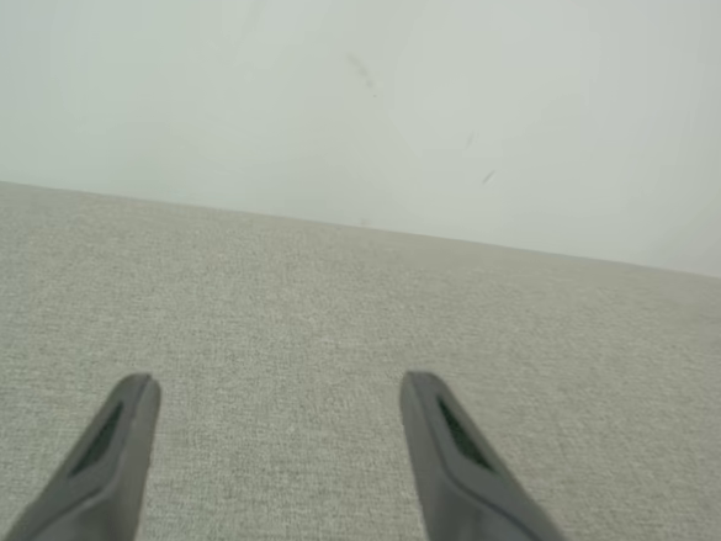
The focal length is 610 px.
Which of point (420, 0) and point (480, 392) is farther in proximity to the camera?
point (420, 0)

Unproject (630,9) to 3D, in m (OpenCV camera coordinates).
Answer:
(0.239, -0.236, 0.591)

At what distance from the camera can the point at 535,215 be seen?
0.675 meters

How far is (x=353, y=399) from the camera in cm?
24.8

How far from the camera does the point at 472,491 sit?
7.6cm

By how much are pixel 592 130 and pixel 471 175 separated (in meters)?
0.123

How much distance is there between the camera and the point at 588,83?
617 mm

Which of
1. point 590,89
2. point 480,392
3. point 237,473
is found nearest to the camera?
point 237,473

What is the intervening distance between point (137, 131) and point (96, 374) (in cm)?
38.5

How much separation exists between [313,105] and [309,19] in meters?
0.075

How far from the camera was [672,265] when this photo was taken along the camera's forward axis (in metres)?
0.740

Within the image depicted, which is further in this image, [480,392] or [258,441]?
[480,392]

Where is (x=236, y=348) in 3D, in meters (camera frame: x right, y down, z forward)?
(-0.055, 0.034, 0.261)

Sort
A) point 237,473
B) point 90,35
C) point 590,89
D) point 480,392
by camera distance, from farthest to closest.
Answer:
point 590,89
point 90,35
point 480,392
point 237,473

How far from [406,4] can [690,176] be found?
1.176 ft

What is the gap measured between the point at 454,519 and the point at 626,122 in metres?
0.643

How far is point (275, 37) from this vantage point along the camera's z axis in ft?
1.774

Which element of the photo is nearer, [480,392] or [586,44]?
[480,392]

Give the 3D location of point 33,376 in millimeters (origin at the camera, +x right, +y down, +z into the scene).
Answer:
(-128, 41, 220)

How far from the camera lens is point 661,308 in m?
0.395

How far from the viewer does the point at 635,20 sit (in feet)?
1.961

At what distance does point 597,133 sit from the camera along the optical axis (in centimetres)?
64.4

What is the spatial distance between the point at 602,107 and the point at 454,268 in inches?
13.30
